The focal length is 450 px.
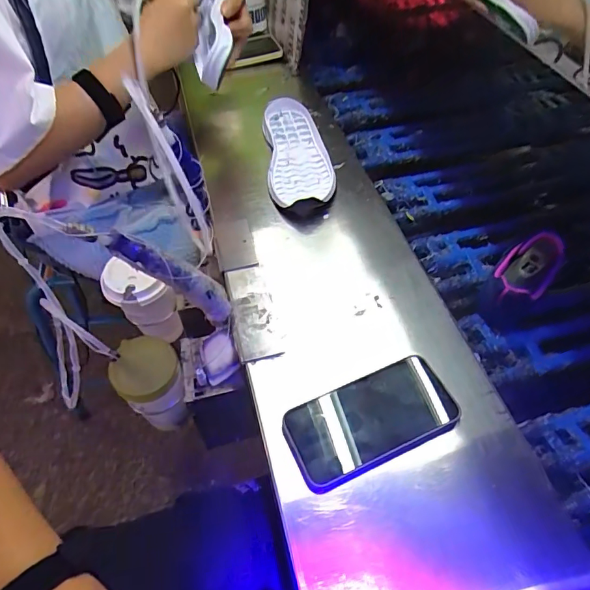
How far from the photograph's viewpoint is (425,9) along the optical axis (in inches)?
46.46

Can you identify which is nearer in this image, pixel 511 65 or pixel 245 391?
pixel 245 391

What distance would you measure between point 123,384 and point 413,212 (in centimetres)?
47.9

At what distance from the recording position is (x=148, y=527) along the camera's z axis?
57.3 cm

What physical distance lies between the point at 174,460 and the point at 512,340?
946 mm

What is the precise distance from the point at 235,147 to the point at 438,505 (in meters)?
0.79

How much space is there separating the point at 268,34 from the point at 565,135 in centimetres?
67.3

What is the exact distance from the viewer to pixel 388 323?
0.53m

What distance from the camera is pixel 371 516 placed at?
0.64m

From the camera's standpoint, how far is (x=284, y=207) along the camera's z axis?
0.65 meters

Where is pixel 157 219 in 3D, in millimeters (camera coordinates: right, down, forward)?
(-245, -134, 810)

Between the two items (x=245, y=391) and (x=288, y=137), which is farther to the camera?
(x=288, y=137)

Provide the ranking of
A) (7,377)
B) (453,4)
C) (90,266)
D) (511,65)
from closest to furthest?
(90,266), (511,65), (453,4), (7,377)

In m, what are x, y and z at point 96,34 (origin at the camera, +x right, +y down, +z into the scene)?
(-0.293, -0.385, 0.675)

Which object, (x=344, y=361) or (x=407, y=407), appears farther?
(x=344, y=361)

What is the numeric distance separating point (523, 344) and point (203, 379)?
1.263 feet

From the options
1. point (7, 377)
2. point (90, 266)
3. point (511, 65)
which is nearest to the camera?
point (90, 266)

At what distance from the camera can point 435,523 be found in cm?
62.3

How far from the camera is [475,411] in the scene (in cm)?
46.7

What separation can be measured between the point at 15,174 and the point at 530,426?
0.63m

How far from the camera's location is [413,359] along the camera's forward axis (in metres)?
0.47

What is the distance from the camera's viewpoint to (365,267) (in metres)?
0.57

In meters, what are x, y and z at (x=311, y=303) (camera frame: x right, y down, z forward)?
(0.020, 0.010, 0.536)
